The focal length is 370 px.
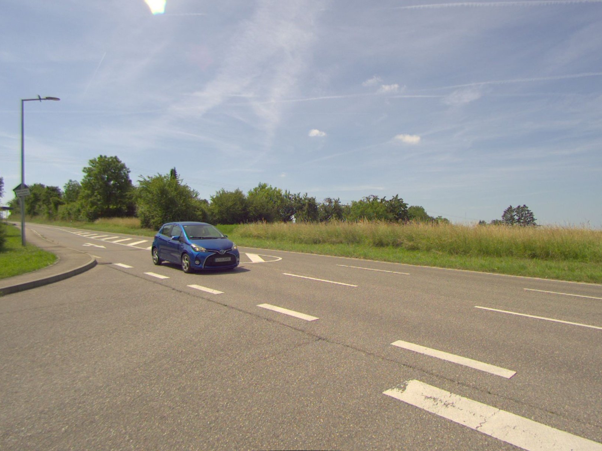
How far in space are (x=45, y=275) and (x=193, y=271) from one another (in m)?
3.65

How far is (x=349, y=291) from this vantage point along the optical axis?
8.10 m

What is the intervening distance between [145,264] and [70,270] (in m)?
2.58

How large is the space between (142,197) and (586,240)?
3854 cm

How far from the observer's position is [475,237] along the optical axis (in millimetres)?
15209

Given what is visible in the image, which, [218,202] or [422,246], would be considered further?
[218,202]

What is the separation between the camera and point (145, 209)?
41694mm

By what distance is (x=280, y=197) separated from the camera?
167 feet

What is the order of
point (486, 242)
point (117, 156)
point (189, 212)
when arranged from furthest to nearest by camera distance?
point (117, 156)
point (189, 212)
point (486, 242)

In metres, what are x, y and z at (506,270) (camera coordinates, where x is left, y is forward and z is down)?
(-6.90, 12.38, 1.44)

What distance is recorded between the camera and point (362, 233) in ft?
65.0

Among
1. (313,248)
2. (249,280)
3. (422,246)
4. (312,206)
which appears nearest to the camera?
(249,280)

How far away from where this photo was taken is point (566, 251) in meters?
12.9

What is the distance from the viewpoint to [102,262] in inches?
507

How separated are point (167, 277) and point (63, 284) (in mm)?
2338

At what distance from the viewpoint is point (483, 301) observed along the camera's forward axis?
720 centimetres

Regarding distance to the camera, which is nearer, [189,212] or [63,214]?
[189,212]

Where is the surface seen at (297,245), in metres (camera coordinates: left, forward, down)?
(0.19, 20.24, 1.07)

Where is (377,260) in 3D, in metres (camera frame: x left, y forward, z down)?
(-3.08, 14.90, 1.35)

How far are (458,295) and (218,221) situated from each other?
3173 centimetres

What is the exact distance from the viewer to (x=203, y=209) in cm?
4252

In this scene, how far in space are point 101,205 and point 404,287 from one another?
221 ft
